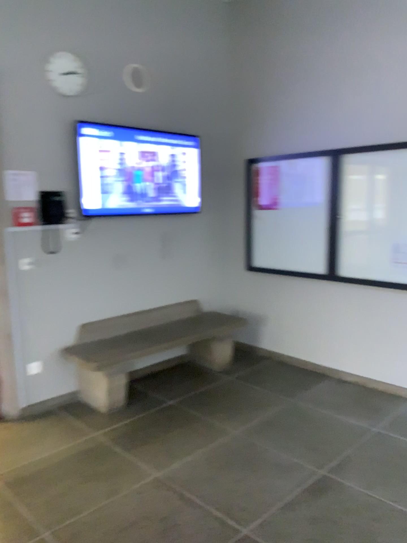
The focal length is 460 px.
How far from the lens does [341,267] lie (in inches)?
157

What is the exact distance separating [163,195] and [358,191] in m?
1.67

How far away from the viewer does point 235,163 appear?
189 inches

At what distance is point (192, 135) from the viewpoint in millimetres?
4352

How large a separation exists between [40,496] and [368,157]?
331 centimetres

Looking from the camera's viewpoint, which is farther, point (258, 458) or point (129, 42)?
point (129, 42)

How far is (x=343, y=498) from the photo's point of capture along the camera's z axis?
2.42m

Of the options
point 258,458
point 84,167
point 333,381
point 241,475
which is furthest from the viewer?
point 333,381

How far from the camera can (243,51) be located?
4.52 metres

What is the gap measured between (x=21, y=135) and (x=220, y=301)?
257 cm

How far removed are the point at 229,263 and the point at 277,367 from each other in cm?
121

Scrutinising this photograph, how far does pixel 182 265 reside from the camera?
14.6ft

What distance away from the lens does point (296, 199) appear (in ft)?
14.0

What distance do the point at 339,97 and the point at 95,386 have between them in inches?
120

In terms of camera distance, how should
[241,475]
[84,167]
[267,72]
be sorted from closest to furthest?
[241,475], [84,167], [267,72]

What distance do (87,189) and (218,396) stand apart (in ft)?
6.44

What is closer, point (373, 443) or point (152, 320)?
point (373, 443)

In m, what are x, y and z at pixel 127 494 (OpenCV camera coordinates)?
(-0.41, 1.24, 2.47)

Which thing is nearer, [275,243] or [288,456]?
[288,456]

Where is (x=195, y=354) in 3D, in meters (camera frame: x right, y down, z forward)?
(-0.07, 0.85, 4.38)

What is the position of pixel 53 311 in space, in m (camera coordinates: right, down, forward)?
(-1.16, 0.36, 3.55)

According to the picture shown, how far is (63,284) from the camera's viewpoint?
3590mm

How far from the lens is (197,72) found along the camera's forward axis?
4.34 meters
